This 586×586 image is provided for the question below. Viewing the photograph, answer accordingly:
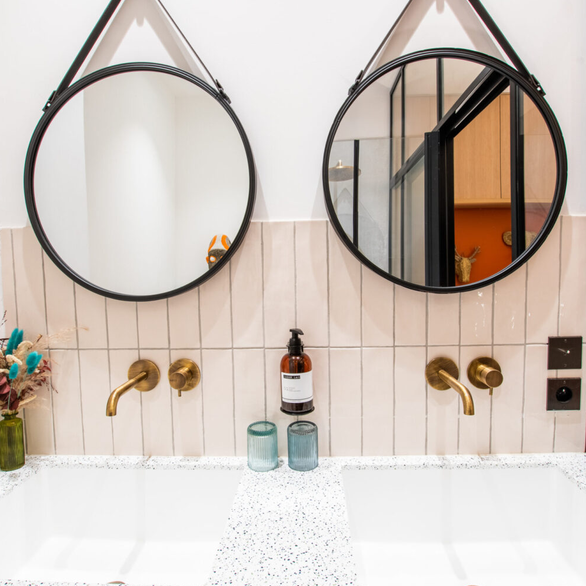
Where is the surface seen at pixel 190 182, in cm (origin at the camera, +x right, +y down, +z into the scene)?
(-25, -27, 90)

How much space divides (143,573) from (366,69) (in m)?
1.27

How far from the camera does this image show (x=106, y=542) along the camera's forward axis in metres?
0.92

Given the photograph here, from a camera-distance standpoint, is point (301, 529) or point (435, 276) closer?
point (301, 529)

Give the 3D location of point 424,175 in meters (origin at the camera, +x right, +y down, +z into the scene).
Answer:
(0.31, -0.28, 0.88)

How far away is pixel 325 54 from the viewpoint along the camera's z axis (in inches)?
35.5

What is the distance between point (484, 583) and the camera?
80 centimetres

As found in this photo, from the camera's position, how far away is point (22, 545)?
2.82ft

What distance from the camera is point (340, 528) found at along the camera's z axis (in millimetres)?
705

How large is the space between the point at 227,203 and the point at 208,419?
558mm

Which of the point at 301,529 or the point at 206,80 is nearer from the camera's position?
the point at 301,529

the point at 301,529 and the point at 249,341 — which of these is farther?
the point at 249,341

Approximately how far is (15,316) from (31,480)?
41 cm

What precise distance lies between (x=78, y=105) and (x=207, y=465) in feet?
3.13

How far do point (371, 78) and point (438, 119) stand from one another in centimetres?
18

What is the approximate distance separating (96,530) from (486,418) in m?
1.03

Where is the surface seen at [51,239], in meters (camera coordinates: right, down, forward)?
(-0.61, -0.14, 0.94)

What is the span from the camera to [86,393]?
0.98m

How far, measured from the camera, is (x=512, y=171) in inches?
34.5

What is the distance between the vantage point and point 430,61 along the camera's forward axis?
0.87 m

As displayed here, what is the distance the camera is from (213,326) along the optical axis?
0.95 metres
